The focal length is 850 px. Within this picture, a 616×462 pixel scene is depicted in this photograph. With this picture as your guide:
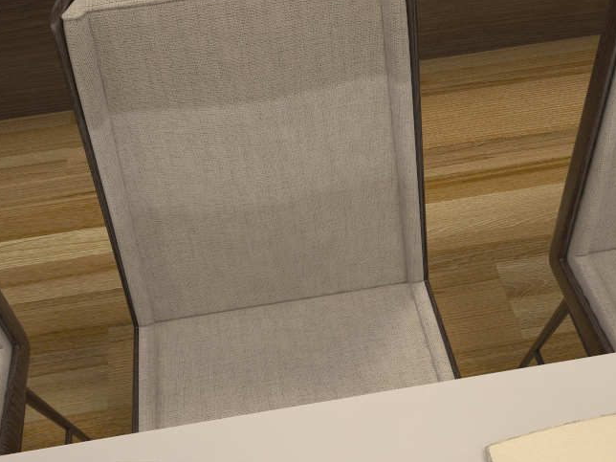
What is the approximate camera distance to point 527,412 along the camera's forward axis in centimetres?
66

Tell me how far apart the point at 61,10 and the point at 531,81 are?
1.54 meters

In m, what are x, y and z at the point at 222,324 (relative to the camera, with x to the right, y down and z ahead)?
(-0.11, 0.12, 1.12)

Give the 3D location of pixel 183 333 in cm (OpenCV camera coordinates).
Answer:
(-16, 13, 112)

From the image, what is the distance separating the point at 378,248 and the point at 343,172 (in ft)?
0.46

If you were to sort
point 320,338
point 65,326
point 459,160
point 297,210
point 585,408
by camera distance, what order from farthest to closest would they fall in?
1. point 459,160
2. point 65,326
3. point 320,338
4. point 297,210
5. point 585,408

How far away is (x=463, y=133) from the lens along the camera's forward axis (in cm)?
203

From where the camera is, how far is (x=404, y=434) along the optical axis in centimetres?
66

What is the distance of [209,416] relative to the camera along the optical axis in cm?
102

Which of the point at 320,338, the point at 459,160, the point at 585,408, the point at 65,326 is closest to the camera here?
the point at 585,408

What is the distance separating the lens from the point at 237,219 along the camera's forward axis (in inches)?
40.1

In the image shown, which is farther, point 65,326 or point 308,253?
point 65,326

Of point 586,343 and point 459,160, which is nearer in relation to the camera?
point 586,343

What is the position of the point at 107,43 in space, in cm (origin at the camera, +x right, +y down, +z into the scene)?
(-20, -19, 86)

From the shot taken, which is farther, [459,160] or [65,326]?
[459,160]

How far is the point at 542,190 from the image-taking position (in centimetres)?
188

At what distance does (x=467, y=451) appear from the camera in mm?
642

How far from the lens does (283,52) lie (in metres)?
0.89

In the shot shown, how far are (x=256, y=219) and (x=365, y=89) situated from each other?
21 centimetres

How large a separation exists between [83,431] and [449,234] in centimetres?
84

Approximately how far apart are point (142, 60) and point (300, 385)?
427 millimetres

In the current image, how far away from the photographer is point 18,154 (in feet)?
6.87

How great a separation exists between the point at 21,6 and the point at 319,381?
4.41 ft
